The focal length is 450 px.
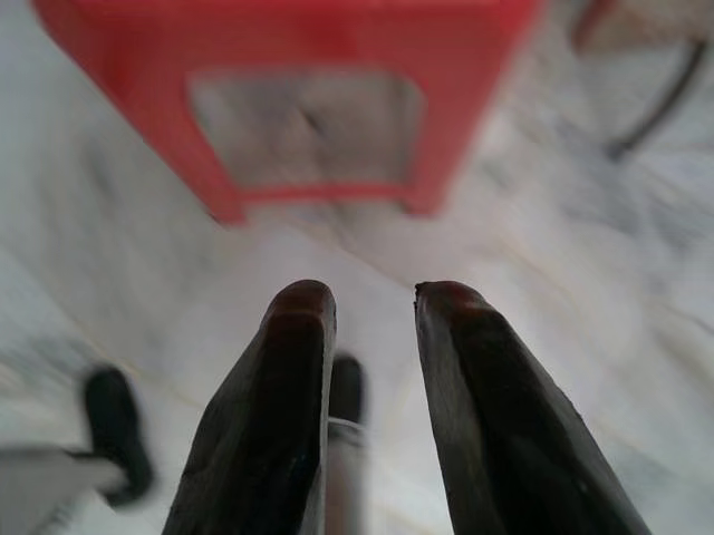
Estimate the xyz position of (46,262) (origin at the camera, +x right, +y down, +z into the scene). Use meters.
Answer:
(-0.436, -0.001, 0.632)

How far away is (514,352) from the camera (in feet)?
0.216

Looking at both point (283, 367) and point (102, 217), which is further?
point (102, 217)

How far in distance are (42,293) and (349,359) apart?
43.9cm

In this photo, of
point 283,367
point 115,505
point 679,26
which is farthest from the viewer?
point 115,505

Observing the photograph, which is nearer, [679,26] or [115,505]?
[679,26]

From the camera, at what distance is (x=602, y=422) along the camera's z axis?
610mm

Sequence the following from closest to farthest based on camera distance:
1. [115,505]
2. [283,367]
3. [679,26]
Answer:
1. [283,367]
2. [679,26]
3. [115,505]

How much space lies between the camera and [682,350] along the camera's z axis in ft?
2.016

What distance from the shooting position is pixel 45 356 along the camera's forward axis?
62.4 cm

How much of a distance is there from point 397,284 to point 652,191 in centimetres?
38.0

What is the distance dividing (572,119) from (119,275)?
673mm

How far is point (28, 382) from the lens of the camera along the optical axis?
0.623 meters

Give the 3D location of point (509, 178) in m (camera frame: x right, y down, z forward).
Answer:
(0.213, -0.118, 0.630)

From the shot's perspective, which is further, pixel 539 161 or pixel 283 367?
pixel 539 161

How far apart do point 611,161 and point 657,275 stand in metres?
0.172

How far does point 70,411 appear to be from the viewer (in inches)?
24.37

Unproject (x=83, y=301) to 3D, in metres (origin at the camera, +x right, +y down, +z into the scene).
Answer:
(-0.381, 0.053, 0.627)

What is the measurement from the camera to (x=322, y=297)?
86 mm

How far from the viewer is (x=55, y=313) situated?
0.627 m

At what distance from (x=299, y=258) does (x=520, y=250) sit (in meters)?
0.306

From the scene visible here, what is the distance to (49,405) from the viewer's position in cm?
62.0

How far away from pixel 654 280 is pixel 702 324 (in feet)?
0.287
